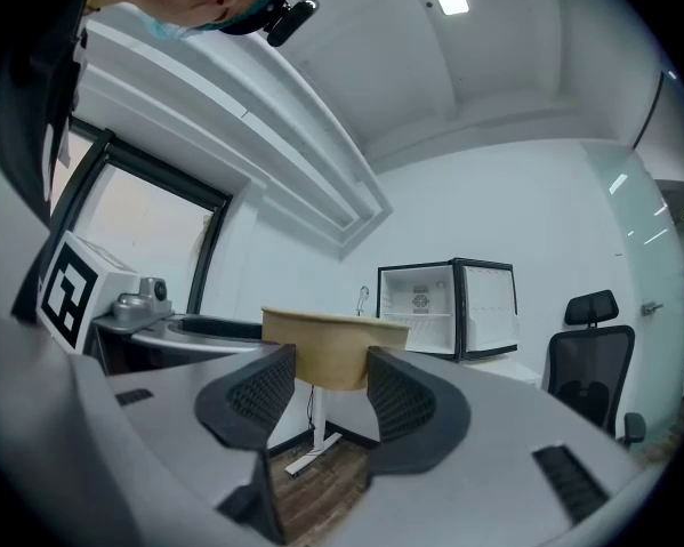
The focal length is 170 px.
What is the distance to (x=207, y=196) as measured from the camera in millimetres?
871

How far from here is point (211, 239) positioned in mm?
905

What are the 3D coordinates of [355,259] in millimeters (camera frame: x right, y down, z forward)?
(124, -123, 1542)

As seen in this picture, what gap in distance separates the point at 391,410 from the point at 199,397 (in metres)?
0.093

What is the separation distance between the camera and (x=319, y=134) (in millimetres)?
1344

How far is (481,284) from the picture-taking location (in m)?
0.713

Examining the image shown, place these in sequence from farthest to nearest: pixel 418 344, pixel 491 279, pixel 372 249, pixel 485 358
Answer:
pixel 372 249 > pixel 418 344 > pixel 491 279 > pixel 485 358

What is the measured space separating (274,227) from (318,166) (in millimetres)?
504

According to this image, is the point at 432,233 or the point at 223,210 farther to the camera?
the point at 432,233

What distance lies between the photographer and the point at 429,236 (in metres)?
1.224

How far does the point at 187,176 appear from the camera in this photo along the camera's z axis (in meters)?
0.757

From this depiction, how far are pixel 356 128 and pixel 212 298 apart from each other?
2342 mm

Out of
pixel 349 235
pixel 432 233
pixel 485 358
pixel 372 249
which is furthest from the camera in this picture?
pixel 349 235

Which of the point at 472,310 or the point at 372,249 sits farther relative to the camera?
the point at 372,249

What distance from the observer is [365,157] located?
185.1 cm

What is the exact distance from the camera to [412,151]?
1.514m

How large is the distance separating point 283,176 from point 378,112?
149.4 cm

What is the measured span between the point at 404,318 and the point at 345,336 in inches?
40.85

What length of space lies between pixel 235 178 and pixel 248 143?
0.260 m

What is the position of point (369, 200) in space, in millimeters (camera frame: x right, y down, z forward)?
(276, -722, 1618)

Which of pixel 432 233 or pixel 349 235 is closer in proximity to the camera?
pixel 432 233

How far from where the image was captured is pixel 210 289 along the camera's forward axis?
773mm

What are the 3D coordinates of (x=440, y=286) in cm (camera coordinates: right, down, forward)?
(59.4, 7.9, 97.4)
